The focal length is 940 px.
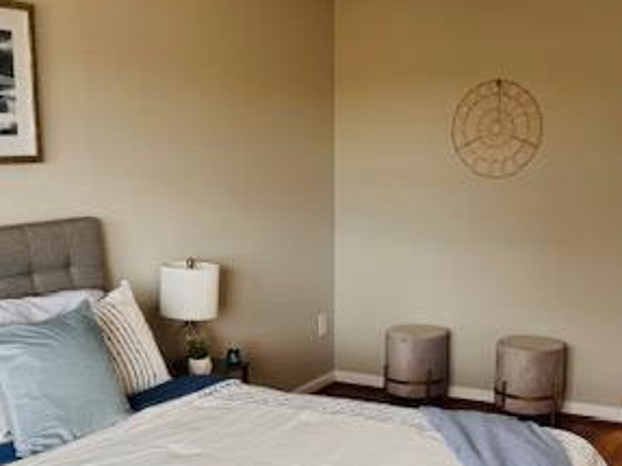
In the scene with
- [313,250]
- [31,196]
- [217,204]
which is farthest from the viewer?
[313,250]

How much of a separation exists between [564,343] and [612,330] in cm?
26

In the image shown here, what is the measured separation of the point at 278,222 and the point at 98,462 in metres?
2.64

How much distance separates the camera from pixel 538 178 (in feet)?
16.7

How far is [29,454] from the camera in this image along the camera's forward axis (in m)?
2.70

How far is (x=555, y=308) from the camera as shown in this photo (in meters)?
5.11

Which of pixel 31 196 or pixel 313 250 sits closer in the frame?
pixel 31 196

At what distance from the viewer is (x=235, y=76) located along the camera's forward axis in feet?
15.5

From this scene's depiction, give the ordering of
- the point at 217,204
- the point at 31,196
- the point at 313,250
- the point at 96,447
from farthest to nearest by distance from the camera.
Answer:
the point at 313,250, the point at 217,204, the point at 31,196, the point at 96,447

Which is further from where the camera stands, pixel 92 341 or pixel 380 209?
pixel 380 209

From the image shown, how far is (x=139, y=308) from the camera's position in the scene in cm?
388

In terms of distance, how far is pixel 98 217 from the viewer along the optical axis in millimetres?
3907

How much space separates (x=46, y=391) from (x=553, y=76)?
327cm

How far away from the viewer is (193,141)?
14.6 ft

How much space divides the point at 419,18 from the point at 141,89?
1.92m

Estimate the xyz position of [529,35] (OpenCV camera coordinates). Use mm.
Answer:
(1154, -1028, 5053)

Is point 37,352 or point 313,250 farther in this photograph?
point 313,250

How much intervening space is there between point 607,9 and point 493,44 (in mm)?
629

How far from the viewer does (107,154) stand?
395 centimetres

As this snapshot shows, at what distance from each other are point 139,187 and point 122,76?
46cm

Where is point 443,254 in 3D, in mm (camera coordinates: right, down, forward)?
(765, 129, 5442)

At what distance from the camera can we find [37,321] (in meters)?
3.00

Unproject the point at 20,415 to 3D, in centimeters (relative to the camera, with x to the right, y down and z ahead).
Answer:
(-85, 53, 275)
